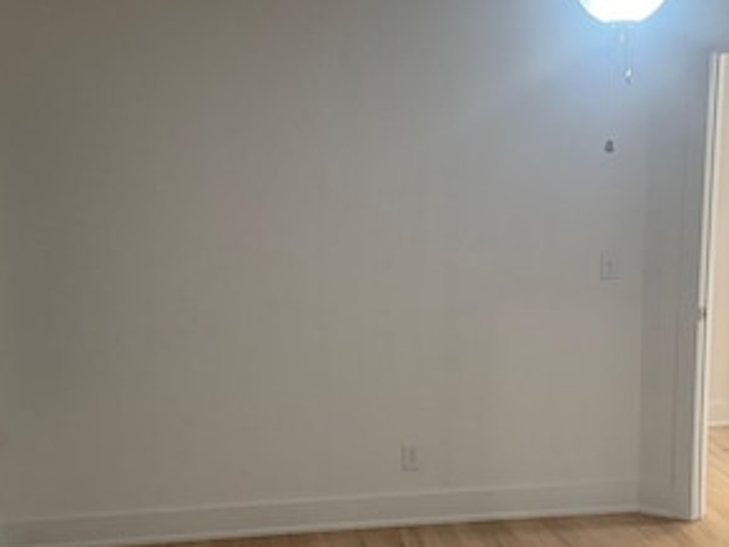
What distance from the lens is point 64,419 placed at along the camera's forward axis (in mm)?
4318

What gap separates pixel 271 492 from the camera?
14.7 ft

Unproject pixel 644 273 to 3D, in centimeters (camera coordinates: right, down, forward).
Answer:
(119, 0, 453)

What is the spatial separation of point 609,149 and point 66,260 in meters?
2.24

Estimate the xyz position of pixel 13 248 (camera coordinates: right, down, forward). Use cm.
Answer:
(-135, -9, 420)

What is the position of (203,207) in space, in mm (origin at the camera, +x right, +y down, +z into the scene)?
(-638, -255, 4299)

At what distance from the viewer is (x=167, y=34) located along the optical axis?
4201 mm

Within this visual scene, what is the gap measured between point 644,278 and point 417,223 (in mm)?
1006

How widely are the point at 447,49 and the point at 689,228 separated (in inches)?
48.2

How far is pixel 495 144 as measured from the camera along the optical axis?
4437 mm

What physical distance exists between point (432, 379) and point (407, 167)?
894mm

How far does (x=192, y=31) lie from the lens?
421 centimetres

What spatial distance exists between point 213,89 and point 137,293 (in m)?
0.86

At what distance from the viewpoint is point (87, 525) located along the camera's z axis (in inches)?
172

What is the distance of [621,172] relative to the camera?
4.49 meters

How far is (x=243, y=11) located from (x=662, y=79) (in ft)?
5.58

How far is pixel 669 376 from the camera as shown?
4491 mm

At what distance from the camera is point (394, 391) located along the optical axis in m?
4.50
